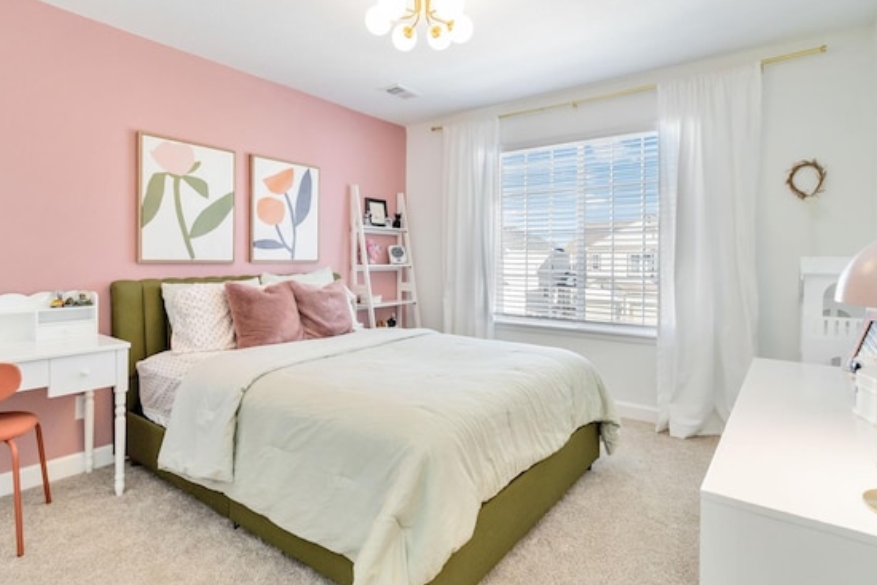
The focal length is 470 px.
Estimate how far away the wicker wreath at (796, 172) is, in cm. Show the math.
Endpoints: (785, 179), (826, 179)
Physical size: about 25.2 cm
Size in pixels = 826 - 785 = 41 px
Distance = focal length * physical size / size in pixels = 470 * 25.2 / 41 = 288.9 cm
